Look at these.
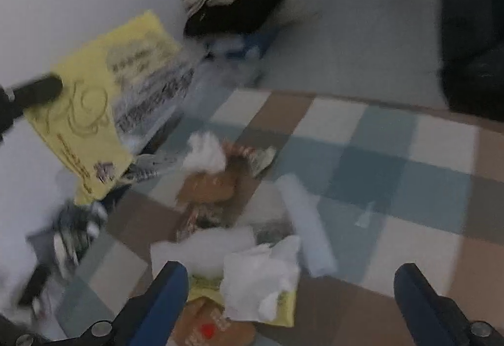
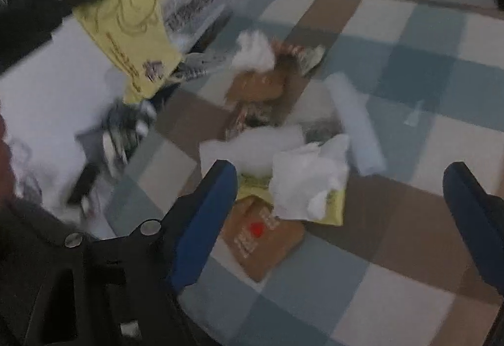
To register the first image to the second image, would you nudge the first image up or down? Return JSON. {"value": "up"}
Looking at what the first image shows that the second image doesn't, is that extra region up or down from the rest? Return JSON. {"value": "up"}
